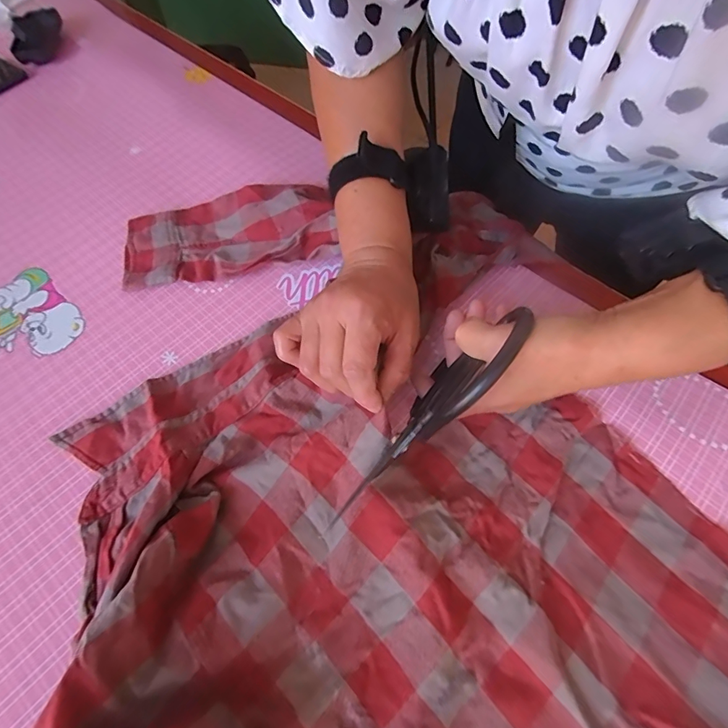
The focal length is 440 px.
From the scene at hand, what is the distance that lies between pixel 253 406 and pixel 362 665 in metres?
0.191

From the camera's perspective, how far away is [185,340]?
405 millimetres

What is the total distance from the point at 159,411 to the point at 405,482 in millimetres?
200

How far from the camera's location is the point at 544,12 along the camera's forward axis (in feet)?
0.703

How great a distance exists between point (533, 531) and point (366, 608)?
0.424 ft

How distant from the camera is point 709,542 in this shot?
321mm

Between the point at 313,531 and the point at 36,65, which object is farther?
the point at 36,65

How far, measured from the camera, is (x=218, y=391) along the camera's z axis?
37.6cm

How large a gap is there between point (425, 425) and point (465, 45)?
25.1cm

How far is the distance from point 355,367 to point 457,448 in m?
0.124

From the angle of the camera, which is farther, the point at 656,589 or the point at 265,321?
the point at 265,321

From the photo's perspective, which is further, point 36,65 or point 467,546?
point 36,65

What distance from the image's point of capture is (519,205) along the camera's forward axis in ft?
1.944

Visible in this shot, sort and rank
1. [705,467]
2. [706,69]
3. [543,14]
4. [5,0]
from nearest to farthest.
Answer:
1. [706,69]
2. [543,14]
3. [705,467]
4. [5,0]

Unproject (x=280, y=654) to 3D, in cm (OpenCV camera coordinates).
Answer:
(-5.3, 18.3, 29.5)

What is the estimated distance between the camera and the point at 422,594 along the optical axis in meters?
0.300

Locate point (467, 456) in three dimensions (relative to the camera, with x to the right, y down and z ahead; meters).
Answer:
(0.082, 0.072, 0.353)

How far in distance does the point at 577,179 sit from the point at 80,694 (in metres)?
0.540

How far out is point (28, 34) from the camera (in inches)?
24.76

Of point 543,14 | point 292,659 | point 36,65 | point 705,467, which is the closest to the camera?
point 543,14

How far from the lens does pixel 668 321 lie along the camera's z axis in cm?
24.4

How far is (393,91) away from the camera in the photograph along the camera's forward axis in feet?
1.115

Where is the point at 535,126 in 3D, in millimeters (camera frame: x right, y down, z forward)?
(124, -172, 305)
